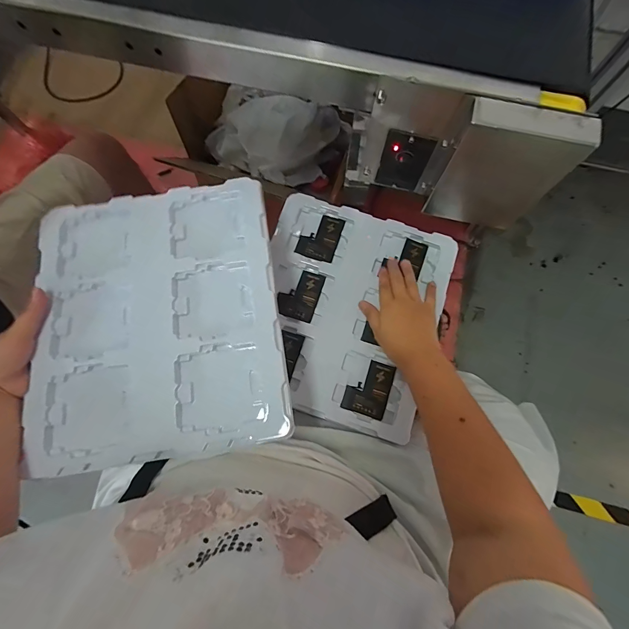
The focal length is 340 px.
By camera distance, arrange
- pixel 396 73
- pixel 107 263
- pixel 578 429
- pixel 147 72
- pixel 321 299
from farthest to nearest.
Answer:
pixel 147 72 > pixel 578 429 > pixel 321 299 > pixel 107 263 > pixel 396 73

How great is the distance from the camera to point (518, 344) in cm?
105.2

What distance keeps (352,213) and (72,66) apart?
1.470 metres

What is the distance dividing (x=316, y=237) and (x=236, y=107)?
524mm

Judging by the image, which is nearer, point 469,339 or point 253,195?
point 253,195

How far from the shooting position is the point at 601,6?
883mm

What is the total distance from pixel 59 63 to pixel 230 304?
1491mm

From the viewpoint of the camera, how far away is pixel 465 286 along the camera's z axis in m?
1.094

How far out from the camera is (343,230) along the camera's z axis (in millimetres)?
531

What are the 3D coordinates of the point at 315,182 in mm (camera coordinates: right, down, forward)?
(3, -330, 841)

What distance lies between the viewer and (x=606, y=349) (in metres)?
1.041

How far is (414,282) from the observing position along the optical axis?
0.466m

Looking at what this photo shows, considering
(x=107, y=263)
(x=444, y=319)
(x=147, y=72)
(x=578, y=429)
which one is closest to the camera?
(x=107, y=263)

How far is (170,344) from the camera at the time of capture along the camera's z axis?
1.206ft

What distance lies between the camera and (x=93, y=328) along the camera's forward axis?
1.263 ft

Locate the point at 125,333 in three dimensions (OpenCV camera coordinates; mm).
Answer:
(-209, 21, 373)

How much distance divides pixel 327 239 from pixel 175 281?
241mm

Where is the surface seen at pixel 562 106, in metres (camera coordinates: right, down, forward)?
(0.244, -0.204, 0.332)

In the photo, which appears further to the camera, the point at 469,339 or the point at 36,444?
the point at 469,339

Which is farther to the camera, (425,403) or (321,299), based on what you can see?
(321,299)

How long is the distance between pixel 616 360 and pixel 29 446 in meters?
1.391

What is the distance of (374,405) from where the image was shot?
47.4 centimetres

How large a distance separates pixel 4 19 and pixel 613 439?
1524mm
